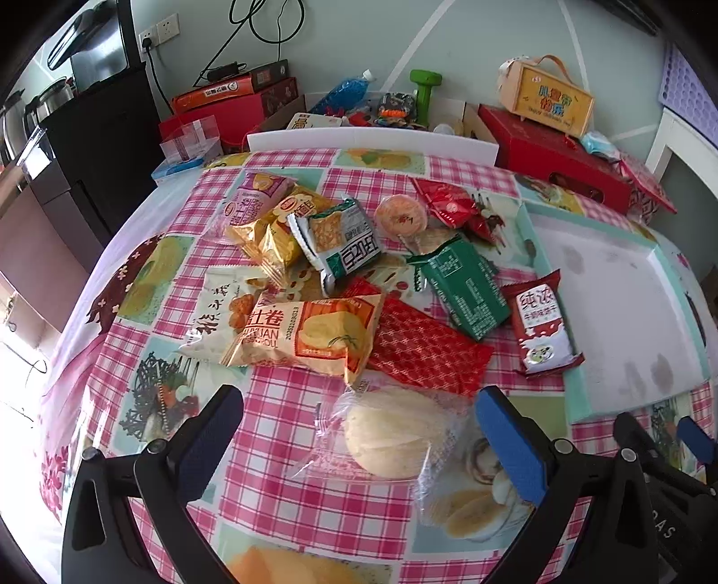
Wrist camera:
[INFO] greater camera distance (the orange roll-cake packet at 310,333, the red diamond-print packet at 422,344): The red diamond-print packet
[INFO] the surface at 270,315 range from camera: 16.4 centimetres
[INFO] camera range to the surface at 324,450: 15.8 centimetres
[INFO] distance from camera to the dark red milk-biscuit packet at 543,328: 16.7 centimetres
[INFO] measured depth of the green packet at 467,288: 18.5 centimetres
